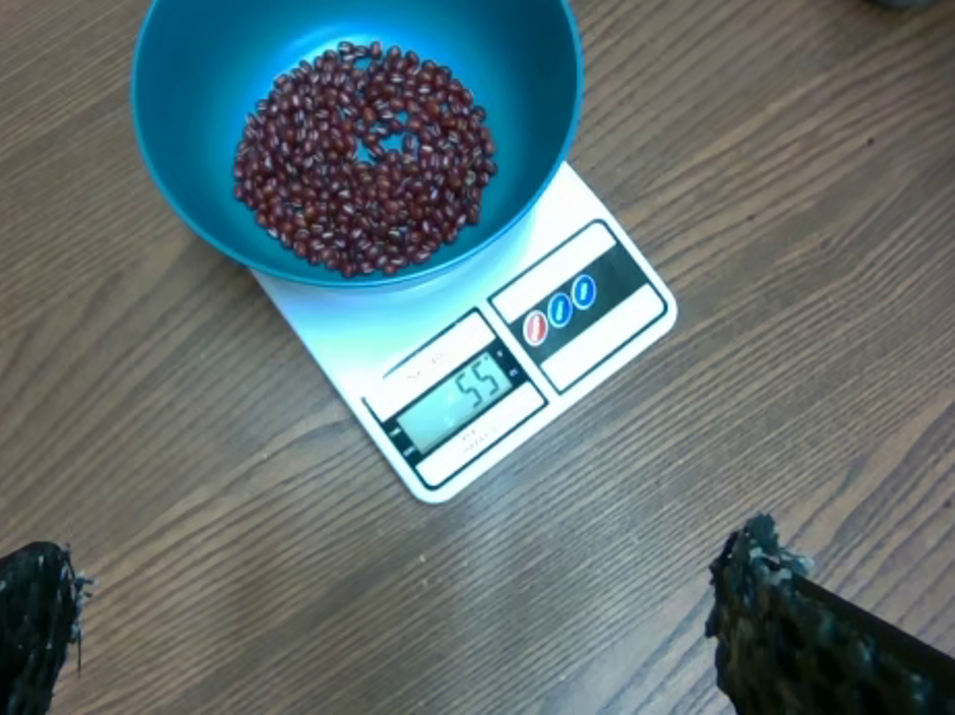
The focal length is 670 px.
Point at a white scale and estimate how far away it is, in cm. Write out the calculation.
Position in the image: (461, 354)
Edge pixels: (342, 394), (602, 207)
Size in pixels = sqrt((602 - 342)^2 + (394 - 207)^2) = 320 px
Real size ≈ 15.0 cm
Depth = focal length * real size / size in pixels = 670 * 15.0 / 320 = 31.4 cm
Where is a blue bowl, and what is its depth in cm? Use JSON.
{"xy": [236, 23], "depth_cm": 28.8}
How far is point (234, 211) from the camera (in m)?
0.292
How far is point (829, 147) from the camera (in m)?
0.344
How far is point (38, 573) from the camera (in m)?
0.087
